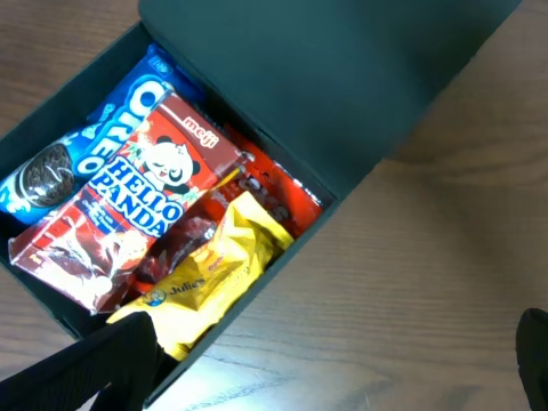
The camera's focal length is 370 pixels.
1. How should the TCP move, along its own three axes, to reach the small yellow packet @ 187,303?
It's 90 millimetres to the left, 81 millimetres down and 112 millimetres forward.
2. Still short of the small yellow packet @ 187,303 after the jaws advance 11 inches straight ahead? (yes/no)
no
